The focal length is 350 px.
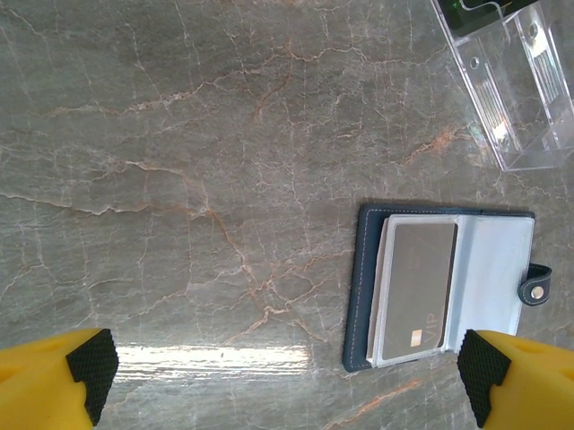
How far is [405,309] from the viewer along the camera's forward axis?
219 millimetres

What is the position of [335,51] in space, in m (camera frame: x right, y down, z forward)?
(0.028, -0.087, 0.186)

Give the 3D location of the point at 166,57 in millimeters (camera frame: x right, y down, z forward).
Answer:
(-51, -70, 154)

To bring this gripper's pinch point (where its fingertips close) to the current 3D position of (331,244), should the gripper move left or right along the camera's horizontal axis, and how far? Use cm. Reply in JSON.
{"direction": "right", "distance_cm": 2.7}

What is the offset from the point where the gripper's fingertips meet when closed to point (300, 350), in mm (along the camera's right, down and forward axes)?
(9, 44, 111)

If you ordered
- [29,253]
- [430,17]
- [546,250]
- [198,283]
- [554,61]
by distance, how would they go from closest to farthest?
[29,253], [198,283], [430,17], [554,61], [546,250]

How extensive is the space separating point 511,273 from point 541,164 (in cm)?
8.8

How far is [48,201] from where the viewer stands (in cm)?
14.5

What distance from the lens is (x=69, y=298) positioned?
0.502 ft

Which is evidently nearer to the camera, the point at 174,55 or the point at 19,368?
the point at 19,368

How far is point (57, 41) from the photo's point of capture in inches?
5.43

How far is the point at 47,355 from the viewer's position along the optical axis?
0.074 metres

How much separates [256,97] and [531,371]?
0.150 meters

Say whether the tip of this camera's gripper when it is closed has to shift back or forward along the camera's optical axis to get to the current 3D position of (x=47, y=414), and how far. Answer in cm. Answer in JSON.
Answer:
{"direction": "back", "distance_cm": 2.4}

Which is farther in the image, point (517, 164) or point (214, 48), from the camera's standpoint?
point (517, 164)

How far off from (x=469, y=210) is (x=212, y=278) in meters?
0.177

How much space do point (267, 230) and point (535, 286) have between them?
210 mm

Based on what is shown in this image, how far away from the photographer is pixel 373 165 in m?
0.206

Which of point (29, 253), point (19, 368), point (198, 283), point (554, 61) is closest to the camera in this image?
point (19, 368)

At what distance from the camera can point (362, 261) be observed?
0.678 feet

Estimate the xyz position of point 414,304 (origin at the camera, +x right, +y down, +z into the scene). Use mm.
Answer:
(83, 56, 222)

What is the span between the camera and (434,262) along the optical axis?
0.736ft

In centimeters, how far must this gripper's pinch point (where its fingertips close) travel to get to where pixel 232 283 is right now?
9.3

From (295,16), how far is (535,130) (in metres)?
0.202

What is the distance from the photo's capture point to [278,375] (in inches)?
7.92

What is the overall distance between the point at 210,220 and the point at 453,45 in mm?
183

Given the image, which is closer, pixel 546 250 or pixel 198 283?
pixel 198 283
